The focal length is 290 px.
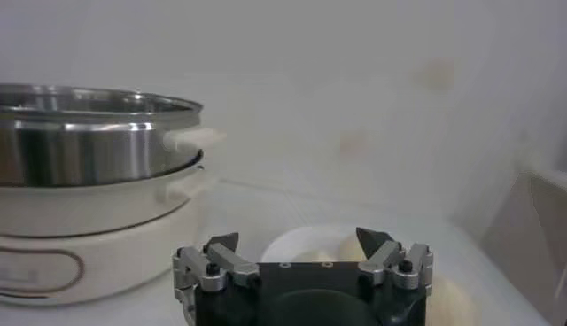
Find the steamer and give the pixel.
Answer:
[93,168]

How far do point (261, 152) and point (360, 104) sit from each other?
0.248 meters

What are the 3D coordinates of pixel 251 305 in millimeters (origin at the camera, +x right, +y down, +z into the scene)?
(-16, 63, 135)

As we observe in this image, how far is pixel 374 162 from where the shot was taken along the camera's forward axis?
659 millimetres

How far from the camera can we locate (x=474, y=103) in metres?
0.599

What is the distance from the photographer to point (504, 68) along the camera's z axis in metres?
0.576

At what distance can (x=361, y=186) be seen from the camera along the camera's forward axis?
0.676 m

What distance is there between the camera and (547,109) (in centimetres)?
58.2

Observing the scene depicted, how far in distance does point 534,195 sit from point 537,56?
288 mm

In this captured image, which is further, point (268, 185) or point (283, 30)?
point (268, 185)

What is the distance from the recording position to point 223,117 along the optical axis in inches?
27.19

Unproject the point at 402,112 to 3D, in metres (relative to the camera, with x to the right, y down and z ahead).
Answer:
(0.251, -0.119, 0.625)

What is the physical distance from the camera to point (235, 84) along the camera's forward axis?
0.670 m

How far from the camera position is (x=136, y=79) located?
0.710 metres

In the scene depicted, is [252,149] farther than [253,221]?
Yes

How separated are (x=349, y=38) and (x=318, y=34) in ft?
0.216

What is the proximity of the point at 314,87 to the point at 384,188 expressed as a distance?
0.279 meters

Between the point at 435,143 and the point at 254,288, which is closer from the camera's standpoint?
the point at 254,288
